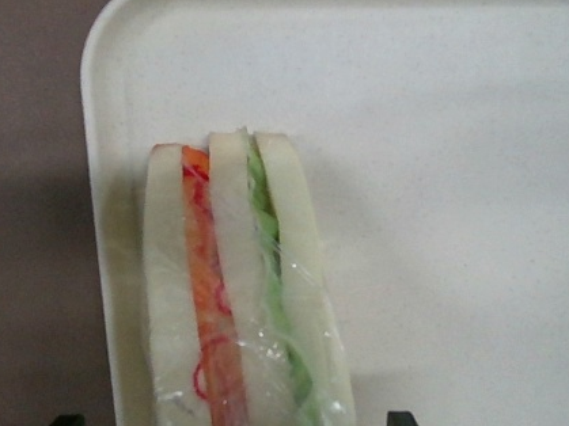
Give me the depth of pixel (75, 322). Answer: roughly 19.5 centimetres
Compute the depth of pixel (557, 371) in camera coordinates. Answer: roughly 19.7 centimetres
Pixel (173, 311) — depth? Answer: roughly 13.0 centimetres
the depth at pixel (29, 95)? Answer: roughly 18.2 centimetres
